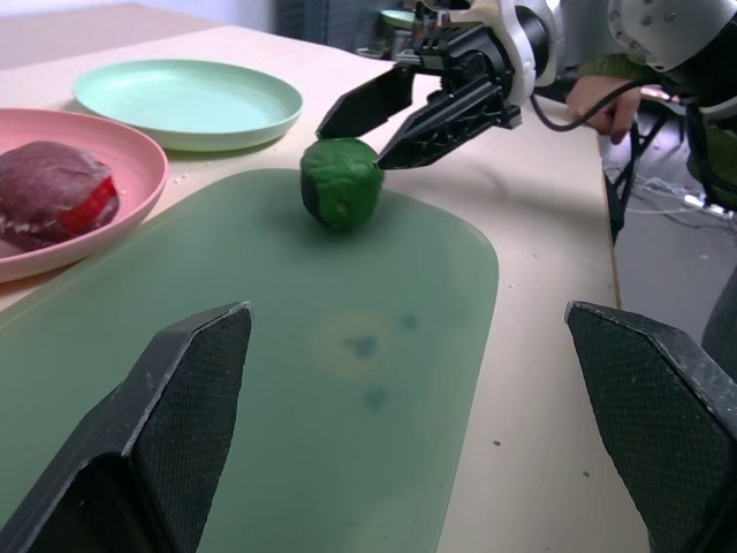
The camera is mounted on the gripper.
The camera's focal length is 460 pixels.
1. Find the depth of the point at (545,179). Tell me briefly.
Roughly 41.2 centimeters.
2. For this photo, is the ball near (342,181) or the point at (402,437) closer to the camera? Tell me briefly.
The point at (402,437) is in front.
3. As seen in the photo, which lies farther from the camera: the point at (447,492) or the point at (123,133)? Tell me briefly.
Looks like the point at (123,133).
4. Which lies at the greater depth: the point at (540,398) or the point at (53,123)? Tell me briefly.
The farther one is the point at (53,123).
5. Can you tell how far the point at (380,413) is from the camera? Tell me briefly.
Maybe 19.1 centimeters.
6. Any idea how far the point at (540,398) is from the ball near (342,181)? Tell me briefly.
That's roughly 15.9 centimeters.
